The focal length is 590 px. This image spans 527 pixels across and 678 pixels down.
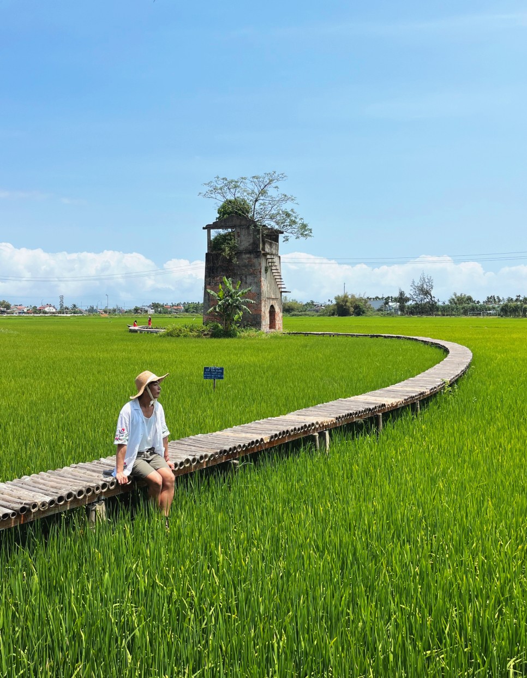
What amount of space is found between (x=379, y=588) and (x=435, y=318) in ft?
253

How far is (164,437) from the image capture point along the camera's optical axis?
13.9 ft

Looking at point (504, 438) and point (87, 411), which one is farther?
point (87, 411)

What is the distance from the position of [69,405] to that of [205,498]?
4419 mm

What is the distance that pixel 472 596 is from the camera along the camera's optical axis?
2588 mm

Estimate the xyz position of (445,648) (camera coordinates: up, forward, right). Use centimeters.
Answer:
(-117, 223, 69)

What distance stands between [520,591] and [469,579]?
0.21m

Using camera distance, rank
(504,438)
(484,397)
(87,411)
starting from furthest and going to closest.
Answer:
(484,397), (87,411), (504,438)

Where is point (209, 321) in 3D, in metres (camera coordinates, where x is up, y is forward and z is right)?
(0.87, 29.36, -2.69)

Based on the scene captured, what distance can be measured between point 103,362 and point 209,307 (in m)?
14.9

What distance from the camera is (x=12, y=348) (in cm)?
2083

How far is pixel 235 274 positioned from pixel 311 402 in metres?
21.6

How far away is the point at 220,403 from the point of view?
26.6ft

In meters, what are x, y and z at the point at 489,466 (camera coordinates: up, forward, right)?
(-1.07, 4.96, 1.89)

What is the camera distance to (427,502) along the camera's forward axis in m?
3.94

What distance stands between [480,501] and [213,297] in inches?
1020

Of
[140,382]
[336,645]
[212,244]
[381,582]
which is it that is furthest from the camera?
[212,244]

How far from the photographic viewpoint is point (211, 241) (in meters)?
29.8

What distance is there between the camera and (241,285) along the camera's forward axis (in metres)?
29.4

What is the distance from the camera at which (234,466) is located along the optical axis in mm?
5105

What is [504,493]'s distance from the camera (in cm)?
415

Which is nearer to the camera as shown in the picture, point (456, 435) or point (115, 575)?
point (115, 575)
